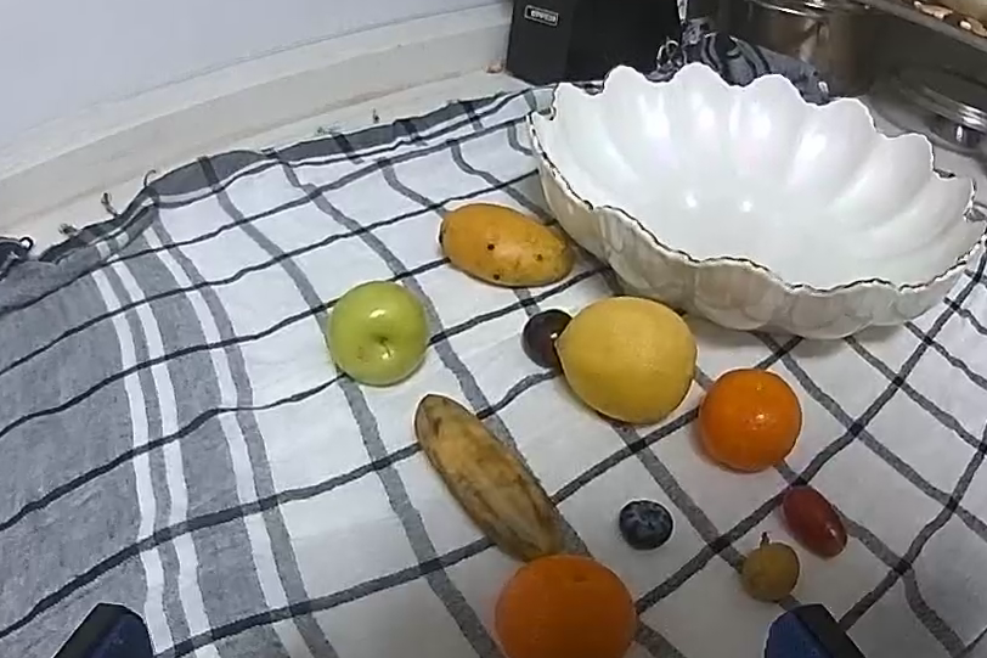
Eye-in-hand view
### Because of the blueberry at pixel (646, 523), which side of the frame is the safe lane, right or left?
left

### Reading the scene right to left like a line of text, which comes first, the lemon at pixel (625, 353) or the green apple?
the lemon

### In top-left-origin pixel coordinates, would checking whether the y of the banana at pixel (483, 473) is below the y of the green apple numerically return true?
no

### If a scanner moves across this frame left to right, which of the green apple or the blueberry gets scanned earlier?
the green apple

